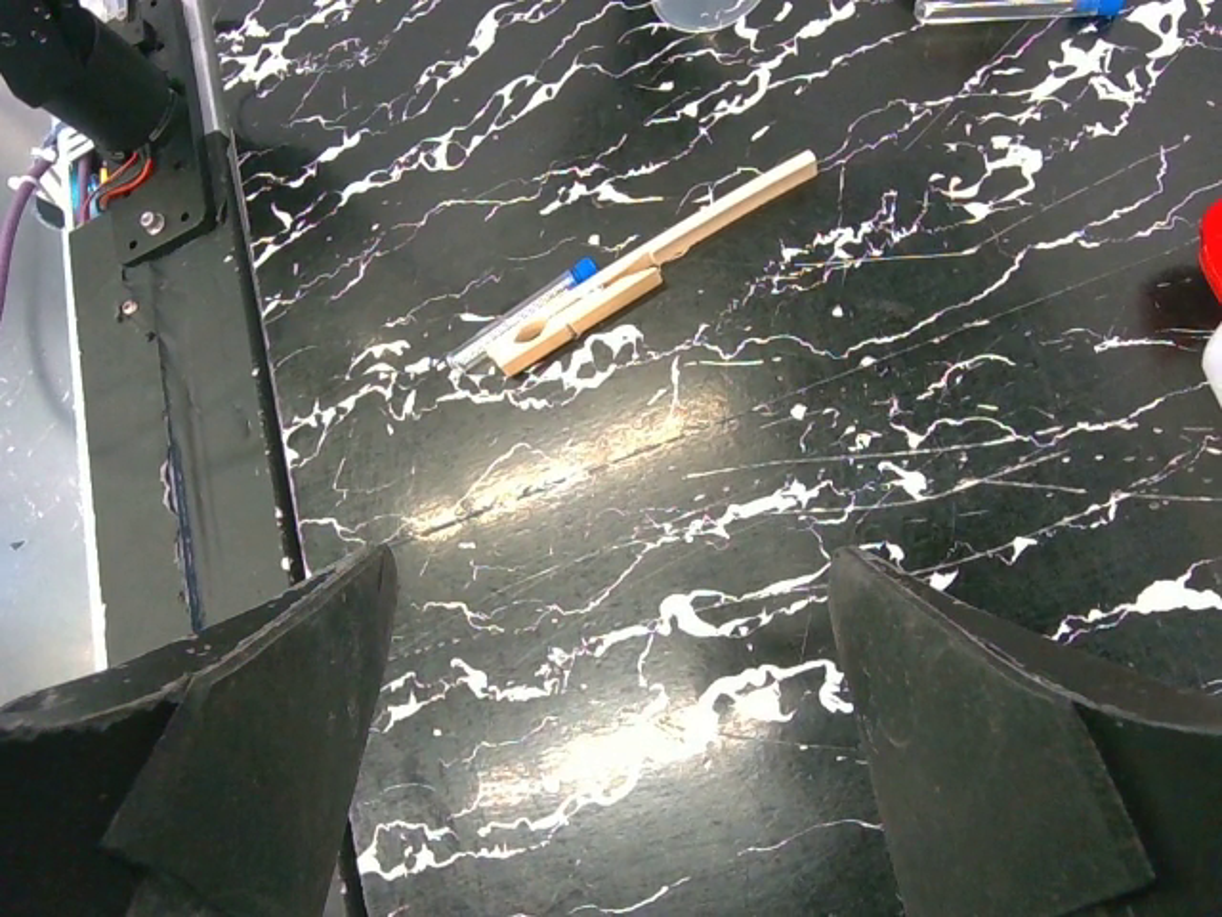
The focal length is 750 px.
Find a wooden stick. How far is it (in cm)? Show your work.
Pixel: (634, 276)
Opposite edges: (495, 361), (814, 162)
Apparent size = sqrt((814 - 495)^2 + (361 - 162)^2) = 376 px
Actual size ≈ 17.4 cm
Distance = focal length * actual size / apparent size = 750 * 17.4 / 376 = 34.7 cm
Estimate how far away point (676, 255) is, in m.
0.358
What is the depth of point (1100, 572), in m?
0.280
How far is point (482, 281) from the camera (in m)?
0.388
